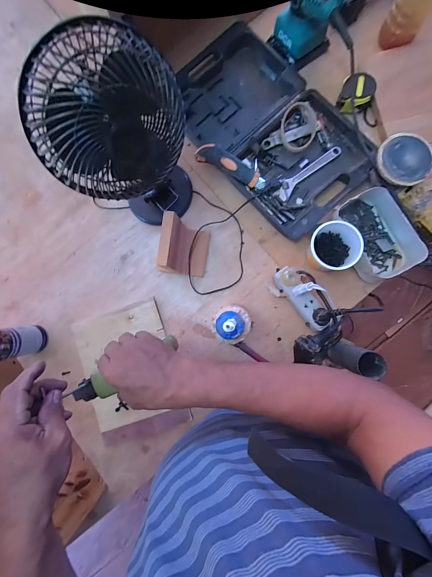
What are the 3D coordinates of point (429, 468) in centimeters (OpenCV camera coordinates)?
(15.2, 12.8, 18.0)

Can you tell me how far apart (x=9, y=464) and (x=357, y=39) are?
99.2 centimetres

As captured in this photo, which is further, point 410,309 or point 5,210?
point 410,309

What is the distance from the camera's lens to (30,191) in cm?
58.9

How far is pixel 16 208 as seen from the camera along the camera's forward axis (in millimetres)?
594

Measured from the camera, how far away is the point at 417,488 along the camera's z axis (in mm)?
177

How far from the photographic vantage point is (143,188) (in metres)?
0.416

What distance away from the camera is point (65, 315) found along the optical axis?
58.8 cm

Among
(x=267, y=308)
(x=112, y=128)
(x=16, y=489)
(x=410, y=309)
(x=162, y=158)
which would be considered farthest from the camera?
(x=410, y=309)

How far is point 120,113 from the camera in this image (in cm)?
31.7

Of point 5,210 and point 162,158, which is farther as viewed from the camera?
point 5,210

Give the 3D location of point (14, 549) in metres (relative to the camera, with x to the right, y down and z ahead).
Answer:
(-0.186, 0.240, 0.233)

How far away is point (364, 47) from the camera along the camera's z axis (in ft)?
1.942

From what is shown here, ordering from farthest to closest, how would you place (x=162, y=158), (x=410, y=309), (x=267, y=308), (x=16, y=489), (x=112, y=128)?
(x=410, y=309) > (x=267, y=308) > (x=162, y=158) > (x=112, y=128) > (x=16, y=489)

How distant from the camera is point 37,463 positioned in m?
0.243

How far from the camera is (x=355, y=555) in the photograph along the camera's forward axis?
16.1 centimetres

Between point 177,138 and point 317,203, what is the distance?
1.109 ft

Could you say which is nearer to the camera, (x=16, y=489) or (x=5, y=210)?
(x=16, y=489)

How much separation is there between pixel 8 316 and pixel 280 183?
0.684 m

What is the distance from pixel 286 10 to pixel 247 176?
1.180 feet

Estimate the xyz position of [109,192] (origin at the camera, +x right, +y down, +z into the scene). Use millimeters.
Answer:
(-163, -147, 388)

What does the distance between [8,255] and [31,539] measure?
58.0 cm

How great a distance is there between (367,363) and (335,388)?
0.769ft
